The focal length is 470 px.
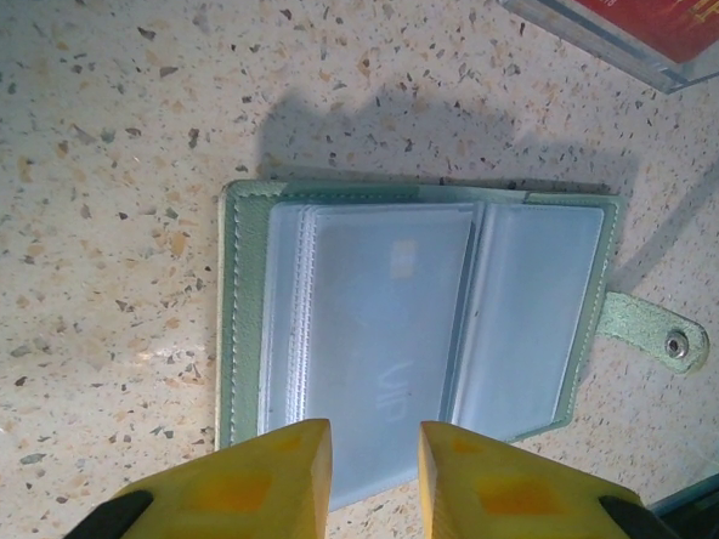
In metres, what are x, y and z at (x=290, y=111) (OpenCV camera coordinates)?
(-0.017, -0.039, 0.115)

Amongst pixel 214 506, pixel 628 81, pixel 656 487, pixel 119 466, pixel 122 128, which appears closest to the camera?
pixel 214 506

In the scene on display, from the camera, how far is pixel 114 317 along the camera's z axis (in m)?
0.109

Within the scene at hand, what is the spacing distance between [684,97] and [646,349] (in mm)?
108

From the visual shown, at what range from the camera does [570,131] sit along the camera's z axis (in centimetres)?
16.7

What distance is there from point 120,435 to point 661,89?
0.222m

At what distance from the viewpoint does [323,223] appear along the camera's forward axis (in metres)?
0.117

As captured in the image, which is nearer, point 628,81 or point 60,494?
point 60,494

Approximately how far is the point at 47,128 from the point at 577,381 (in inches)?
8.22

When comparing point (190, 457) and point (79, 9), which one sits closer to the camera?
point (79, 9)

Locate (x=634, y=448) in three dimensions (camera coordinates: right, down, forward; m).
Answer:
(0.162, 0.106, 0.272)

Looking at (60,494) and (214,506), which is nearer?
(214,506)

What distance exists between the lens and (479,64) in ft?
0.456

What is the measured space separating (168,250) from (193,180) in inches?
0.69

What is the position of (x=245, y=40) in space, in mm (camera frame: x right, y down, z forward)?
(-25, -51, 106)

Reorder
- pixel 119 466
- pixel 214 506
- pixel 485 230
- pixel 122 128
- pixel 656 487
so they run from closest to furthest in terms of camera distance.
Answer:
pixel 214 506 < pixel 122 128 < pixel 119 466 < pixel 485 230 < pixel 656 487

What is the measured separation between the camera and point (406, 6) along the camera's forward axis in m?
0.123

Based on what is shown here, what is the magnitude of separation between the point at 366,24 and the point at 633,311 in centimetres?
16.2

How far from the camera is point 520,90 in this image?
150 millimetres

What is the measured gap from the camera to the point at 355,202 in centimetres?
12.5

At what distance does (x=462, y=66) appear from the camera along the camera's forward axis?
0.447 feet

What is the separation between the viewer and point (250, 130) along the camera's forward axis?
0.112 metres

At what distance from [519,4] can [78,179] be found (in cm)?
12.8
